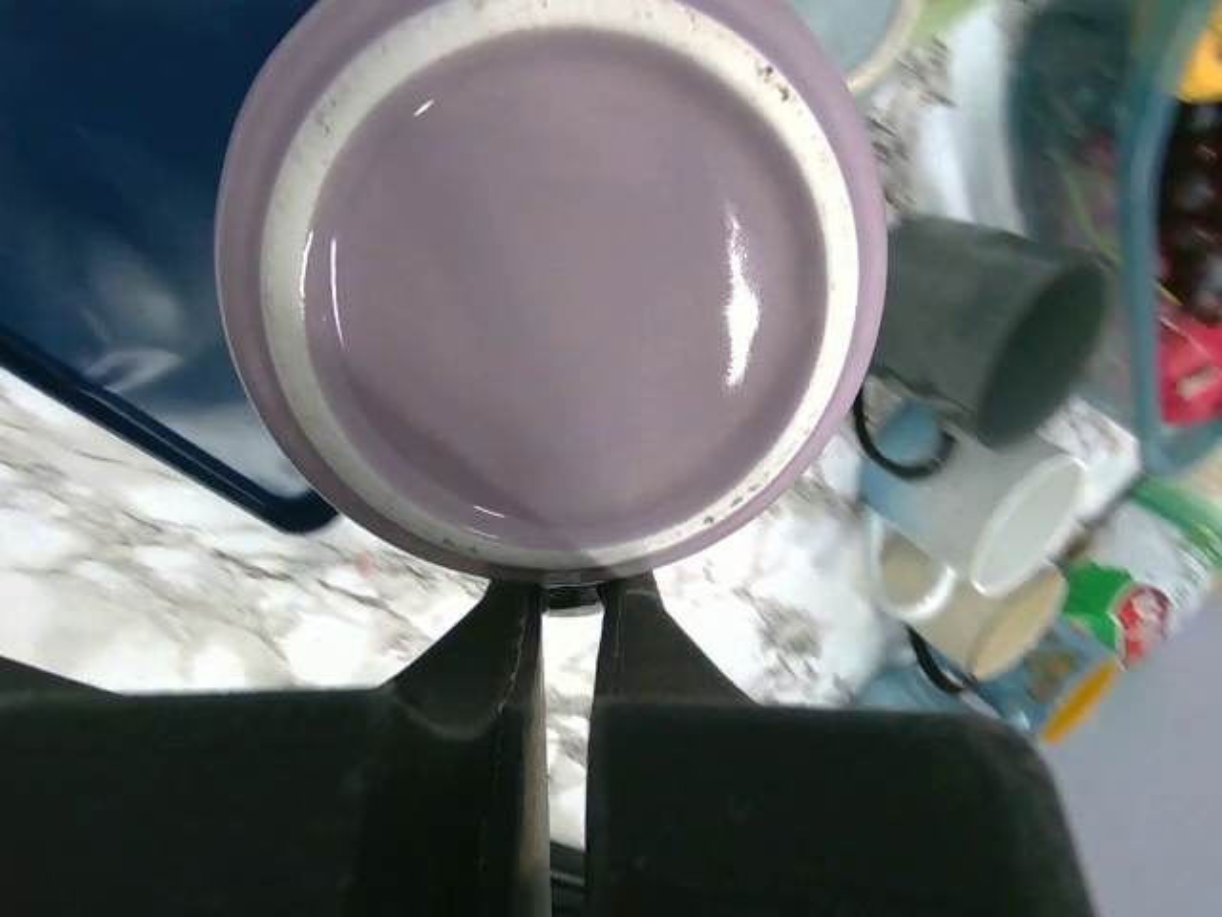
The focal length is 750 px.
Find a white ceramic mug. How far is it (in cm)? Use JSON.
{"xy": [986, 516], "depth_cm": 37.7}
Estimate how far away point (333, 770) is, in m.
0.032
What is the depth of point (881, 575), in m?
0.509
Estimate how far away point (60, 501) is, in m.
0.232
